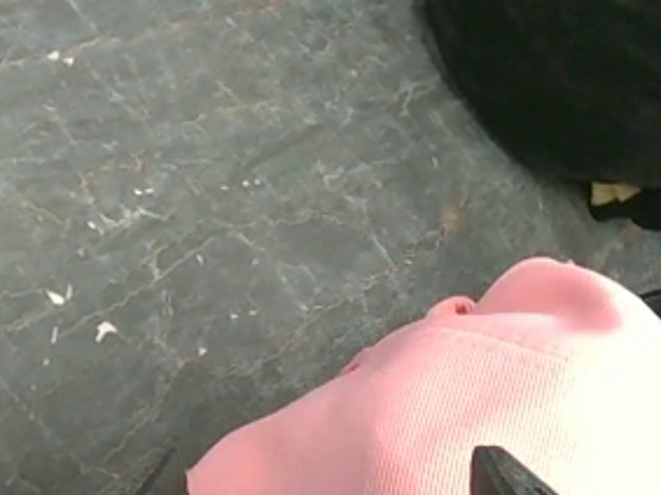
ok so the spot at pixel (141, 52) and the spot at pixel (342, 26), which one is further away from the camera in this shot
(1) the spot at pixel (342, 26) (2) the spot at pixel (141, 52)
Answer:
1
